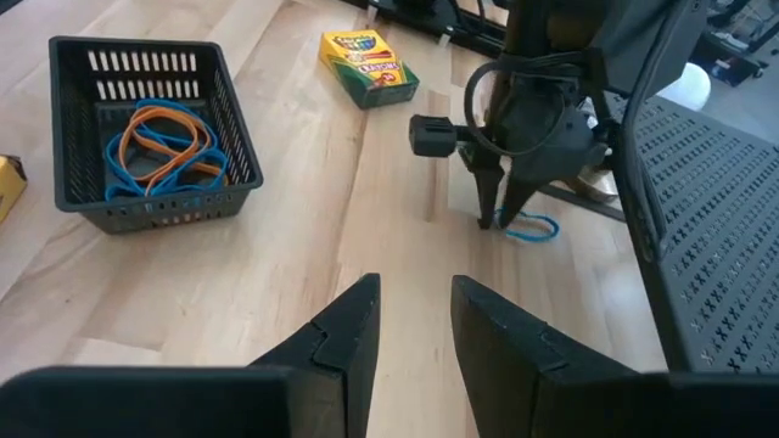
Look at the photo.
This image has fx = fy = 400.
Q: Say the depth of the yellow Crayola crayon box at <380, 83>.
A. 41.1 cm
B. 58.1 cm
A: A
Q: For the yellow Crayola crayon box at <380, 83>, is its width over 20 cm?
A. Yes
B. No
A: B
